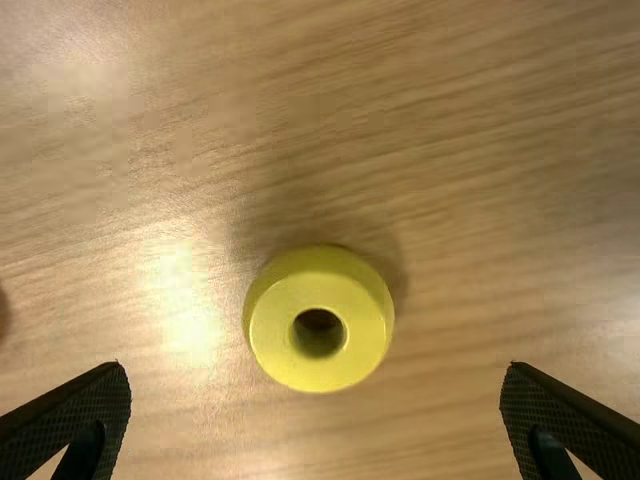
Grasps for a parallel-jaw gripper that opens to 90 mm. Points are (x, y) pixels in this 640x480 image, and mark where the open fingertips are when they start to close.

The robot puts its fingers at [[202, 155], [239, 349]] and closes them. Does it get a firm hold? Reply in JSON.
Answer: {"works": false, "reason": "slips"}

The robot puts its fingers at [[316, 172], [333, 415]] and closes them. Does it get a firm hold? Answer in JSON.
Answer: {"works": true}

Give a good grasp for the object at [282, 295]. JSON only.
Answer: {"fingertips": [[216, 301], [420, 313]]}

